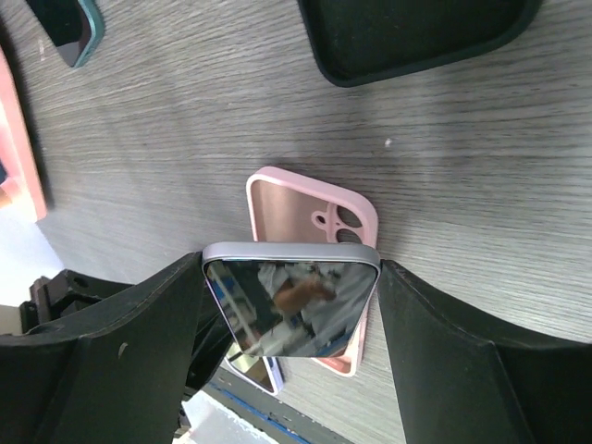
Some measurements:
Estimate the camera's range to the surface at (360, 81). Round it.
13 cm.
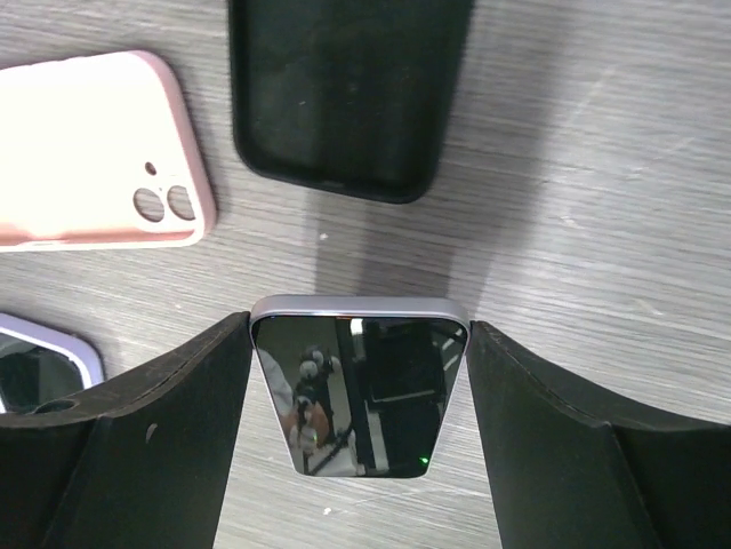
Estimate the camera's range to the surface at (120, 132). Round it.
18 cm.
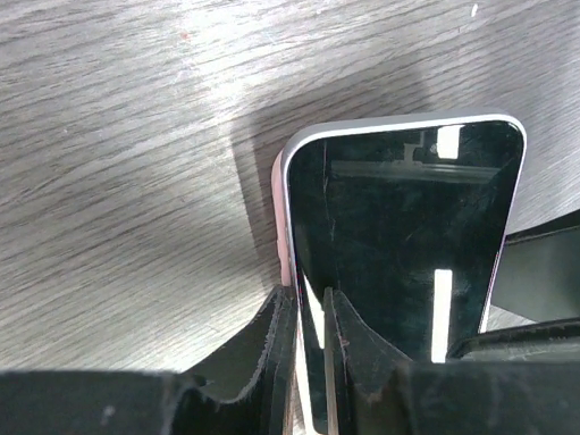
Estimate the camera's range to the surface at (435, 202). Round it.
14 cm.
